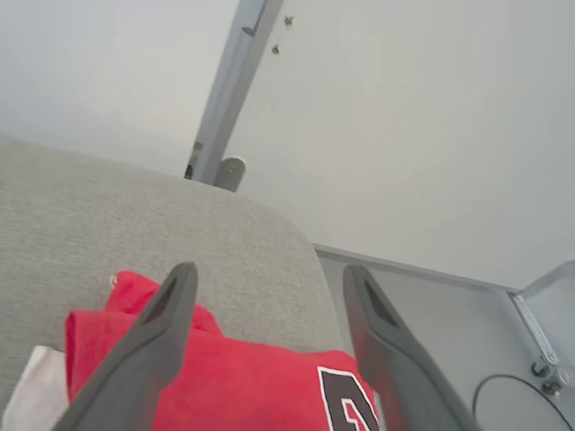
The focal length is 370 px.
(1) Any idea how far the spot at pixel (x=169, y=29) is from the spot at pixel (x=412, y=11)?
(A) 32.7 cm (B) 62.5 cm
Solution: (A)
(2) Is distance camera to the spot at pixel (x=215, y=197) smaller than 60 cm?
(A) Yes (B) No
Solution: (A)
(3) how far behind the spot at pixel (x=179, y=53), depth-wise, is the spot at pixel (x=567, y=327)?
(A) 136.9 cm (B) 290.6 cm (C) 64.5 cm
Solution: (C)
